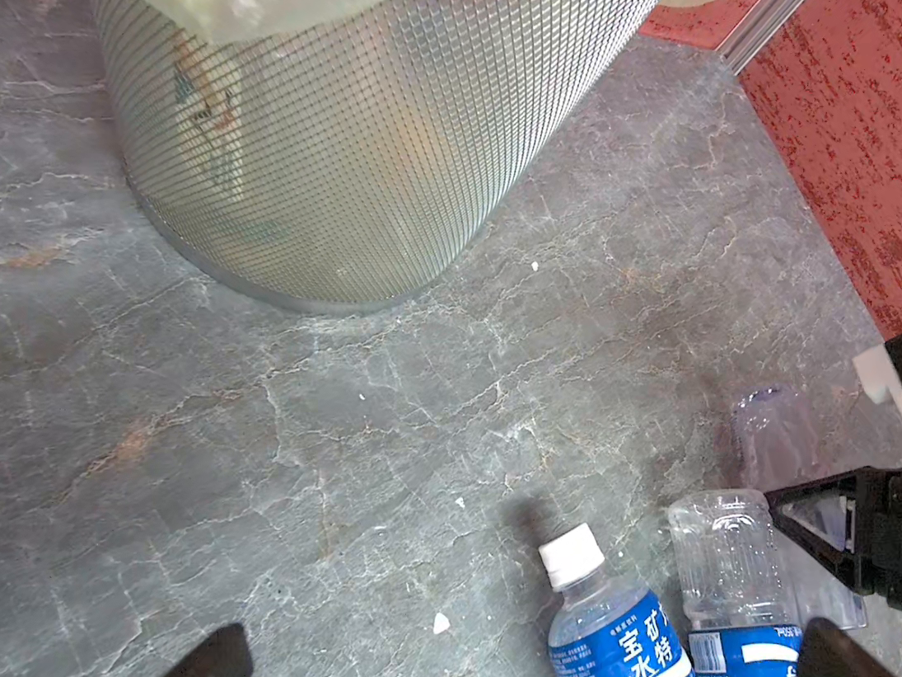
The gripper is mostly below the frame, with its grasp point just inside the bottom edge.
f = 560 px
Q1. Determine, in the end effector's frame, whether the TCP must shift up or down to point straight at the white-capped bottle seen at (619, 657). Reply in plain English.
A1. To aim directly at the white-capped bottle seen at (619, 657), the end effector must shift, in its own frame, down.

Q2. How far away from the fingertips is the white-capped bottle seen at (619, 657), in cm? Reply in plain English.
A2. The white-capped bottle seen at (619, 657) is 19.8 cm away.

